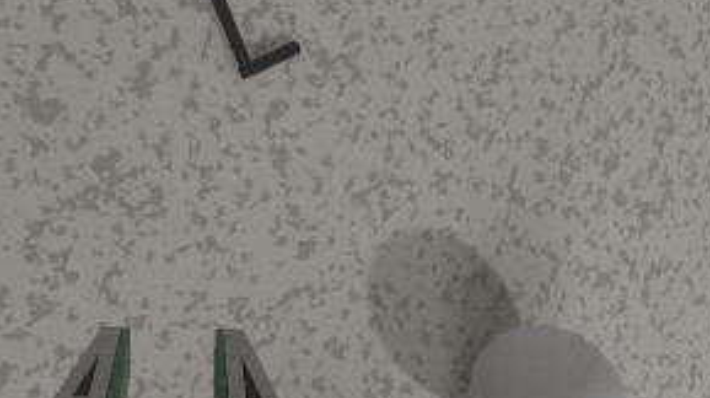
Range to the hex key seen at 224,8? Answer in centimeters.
24.5 centimeters

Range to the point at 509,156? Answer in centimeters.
32.5 centimeters

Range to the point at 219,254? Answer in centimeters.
26.6 centimeters

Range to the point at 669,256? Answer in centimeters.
38.0 centimeters

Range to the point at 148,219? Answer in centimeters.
25.0 centimeters

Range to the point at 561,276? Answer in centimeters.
35.0 centimeters

